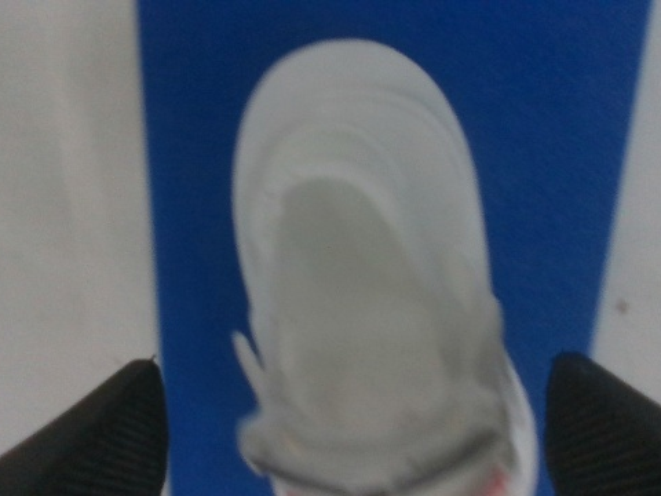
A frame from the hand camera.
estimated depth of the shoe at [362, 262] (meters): 0.137
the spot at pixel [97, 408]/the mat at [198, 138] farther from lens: mat at [198, 138]
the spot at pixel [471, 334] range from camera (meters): 0.142
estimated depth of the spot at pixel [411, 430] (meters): 0.148
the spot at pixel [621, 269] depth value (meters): 0.135
